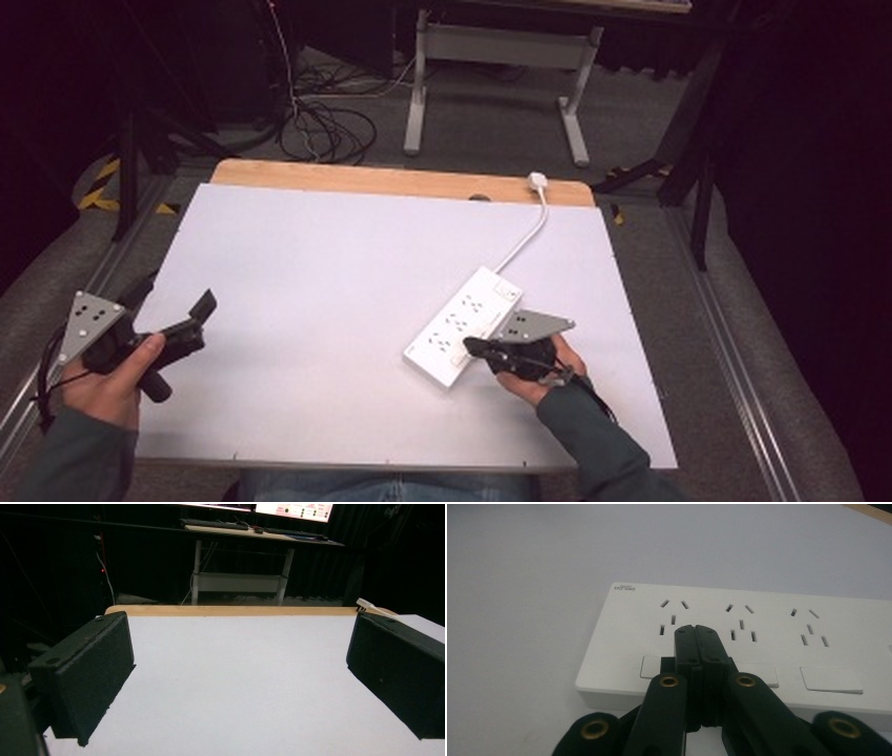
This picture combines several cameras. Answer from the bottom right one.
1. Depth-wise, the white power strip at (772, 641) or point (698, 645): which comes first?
Point (698, 645).
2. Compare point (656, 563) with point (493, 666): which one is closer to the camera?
Point (493, 666) is nearer.
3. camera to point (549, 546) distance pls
Somewhere near 240 mm.
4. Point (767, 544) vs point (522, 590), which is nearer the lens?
Going with point (522, 590).
